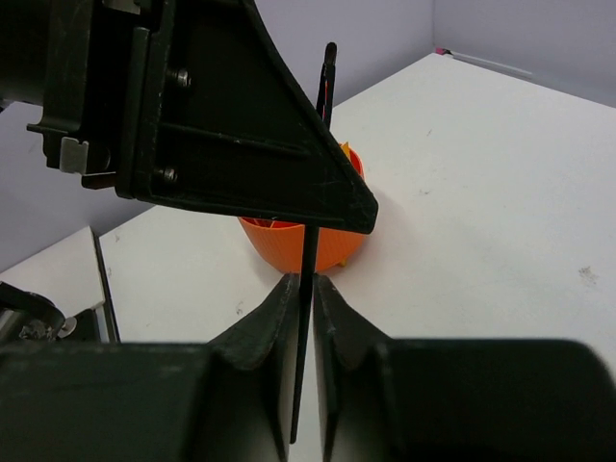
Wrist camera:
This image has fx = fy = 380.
(1) How far off is point (143, 263) from point (527, 70) (inches)?
Solution: 27.2 inches.
(2) Give an estimate of the distance between point (247, 80) and point (158, 224). [inches]
Solution: 20.1 inches.
(3) Depth to point (44, 308), please. [inches]
Solution: 13.9 inches.
